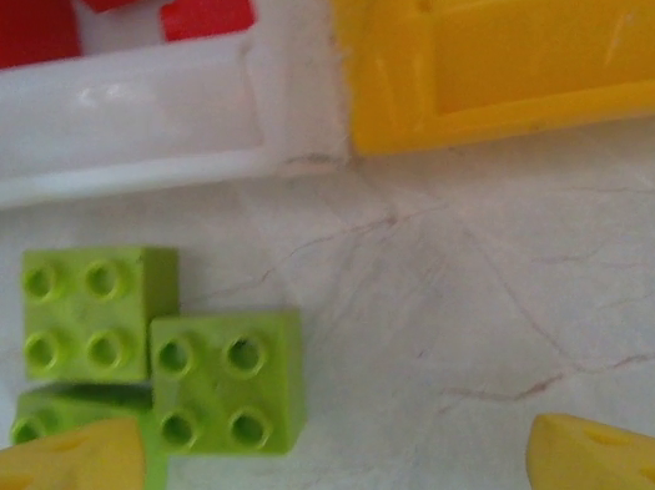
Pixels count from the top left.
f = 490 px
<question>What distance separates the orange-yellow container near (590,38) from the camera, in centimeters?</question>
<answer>The z-distance from the camera to the orange-yellow container near (590,38) is 7.8 centimeters.</answer>
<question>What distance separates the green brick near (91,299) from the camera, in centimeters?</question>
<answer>The z-distance from the camera to the green brick near (91,299) is 11.4 centimeters.</answer>
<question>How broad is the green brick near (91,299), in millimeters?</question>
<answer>The true width of the green brick near (91,299) is 32 millimeters.</answer>
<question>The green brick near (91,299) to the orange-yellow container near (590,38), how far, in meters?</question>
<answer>The orange-yellow container near (590,38) lies at a distance from the green brick near (91,299) of about 0.113 meters.</answer>
